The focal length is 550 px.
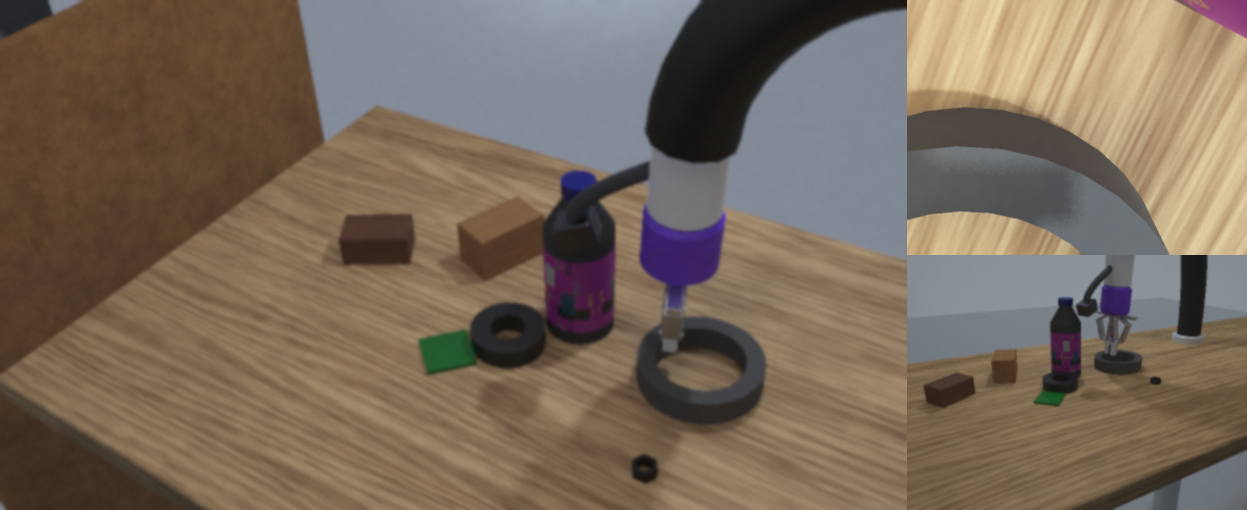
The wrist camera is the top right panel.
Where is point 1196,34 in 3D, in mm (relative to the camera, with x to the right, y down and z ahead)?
(28, -22, 137)

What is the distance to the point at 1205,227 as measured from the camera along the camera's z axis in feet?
0.52

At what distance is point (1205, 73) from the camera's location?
141 mm

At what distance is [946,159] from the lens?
4.51 inches

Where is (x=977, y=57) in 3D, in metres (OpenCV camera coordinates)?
(-0.024, -0.017, 0.132)

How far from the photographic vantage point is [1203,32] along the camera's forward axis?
13.7 centimetres

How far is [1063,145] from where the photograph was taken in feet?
0.43

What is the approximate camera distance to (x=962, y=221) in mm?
148

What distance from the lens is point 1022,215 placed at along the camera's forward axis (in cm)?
12.2

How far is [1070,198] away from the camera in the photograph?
122mm

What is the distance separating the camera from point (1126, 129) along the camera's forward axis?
5.66 inches
